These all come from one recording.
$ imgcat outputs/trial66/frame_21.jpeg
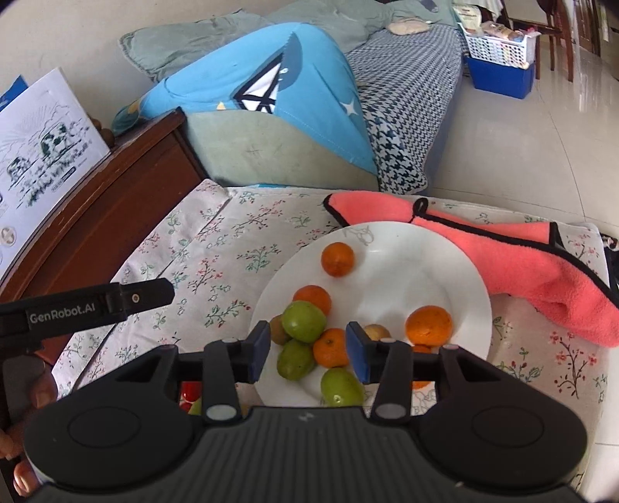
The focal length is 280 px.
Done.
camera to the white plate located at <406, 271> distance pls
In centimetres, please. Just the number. 24.0
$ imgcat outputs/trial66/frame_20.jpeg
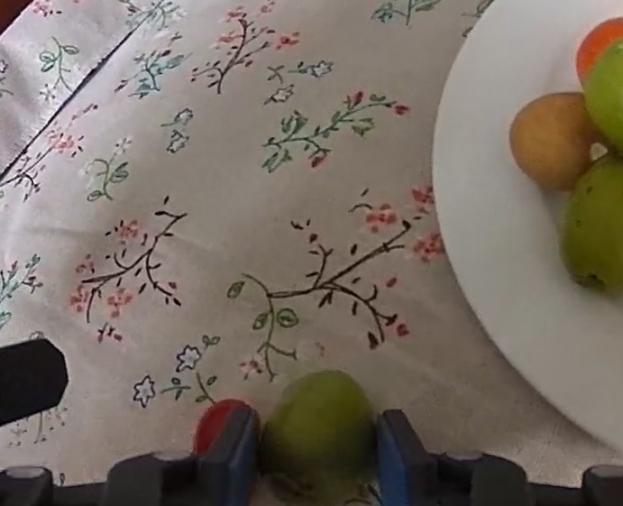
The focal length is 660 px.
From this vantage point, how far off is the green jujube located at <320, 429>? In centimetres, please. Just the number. 13.9
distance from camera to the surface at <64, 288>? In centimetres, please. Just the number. 25.3
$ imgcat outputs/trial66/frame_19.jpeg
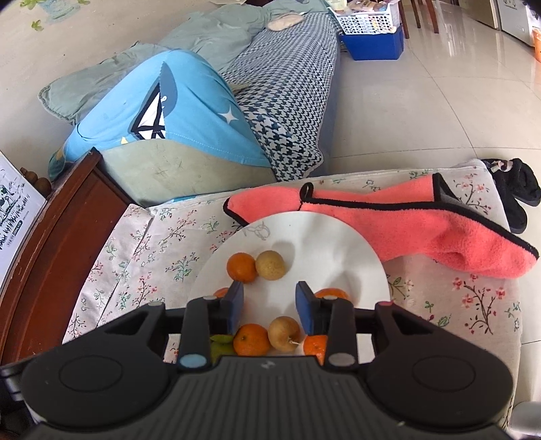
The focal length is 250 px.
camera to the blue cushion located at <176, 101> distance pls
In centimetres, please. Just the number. 27.8
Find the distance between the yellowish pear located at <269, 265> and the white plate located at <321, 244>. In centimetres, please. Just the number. 5.2
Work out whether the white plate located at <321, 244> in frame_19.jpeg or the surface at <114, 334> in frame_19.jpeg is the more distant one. white plate located at <321, 244> in frame_19.jpeg
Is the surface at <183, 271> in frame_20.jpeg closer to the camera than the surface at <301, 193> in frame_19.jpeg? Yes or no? yes
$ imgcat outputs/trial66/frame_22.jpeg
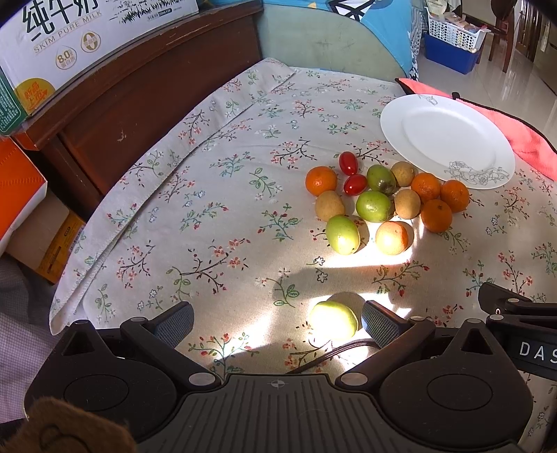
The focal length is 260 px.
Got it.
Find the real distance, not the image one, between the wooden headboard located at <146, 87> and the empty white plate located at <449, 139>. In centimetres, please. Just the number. 40.9
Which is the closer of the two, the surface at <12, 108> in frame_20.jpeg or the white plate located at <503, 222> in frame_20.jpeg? white plate located at <503, 222> in frame_20.jpeg
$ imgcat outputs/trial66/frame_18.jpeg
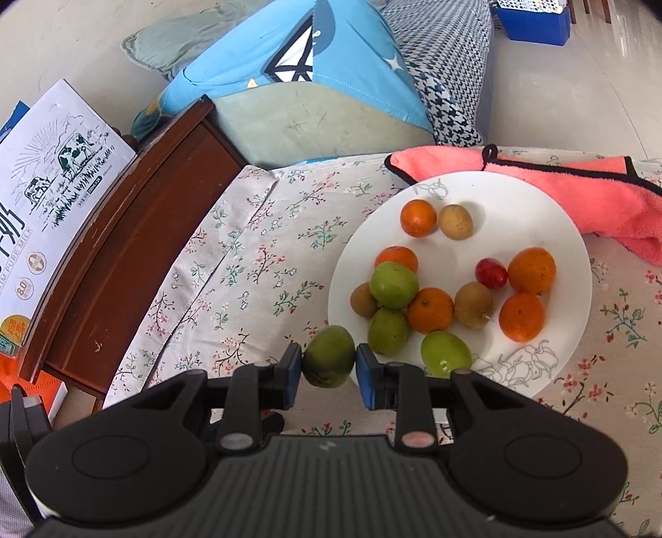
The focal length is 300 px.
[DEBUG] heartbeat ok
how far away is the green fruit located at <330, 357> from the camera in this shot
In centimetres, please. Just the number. 13.4
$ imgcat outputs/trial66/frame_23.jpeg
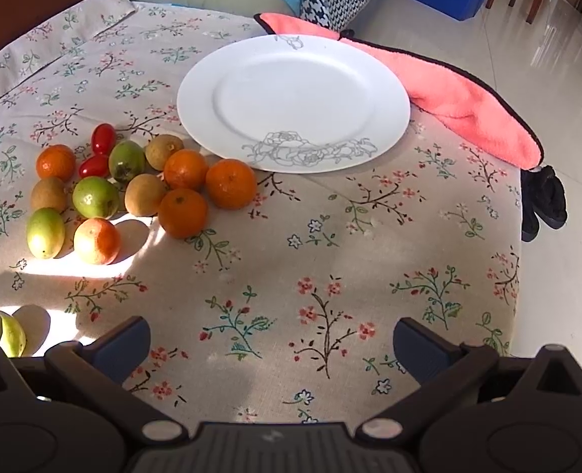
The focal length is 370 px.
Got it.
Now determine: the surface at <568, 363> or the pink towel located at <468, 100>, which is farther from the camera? pink towel located at <468, 100>
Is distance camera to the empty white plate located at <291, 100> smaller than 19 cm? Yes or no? no
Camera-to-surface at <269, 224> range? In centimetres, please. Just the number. 24.6
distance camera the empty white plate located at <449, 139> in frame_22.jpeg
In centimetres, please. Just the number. 27.9
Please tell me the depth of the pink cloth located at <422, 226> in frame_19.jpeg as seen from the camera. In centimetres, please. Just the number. 16.9
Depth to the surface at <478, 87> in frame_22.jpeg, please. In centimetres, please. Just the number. 101.8
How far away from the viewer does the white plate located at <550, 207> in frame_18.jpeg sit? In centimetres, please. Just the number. 17.9
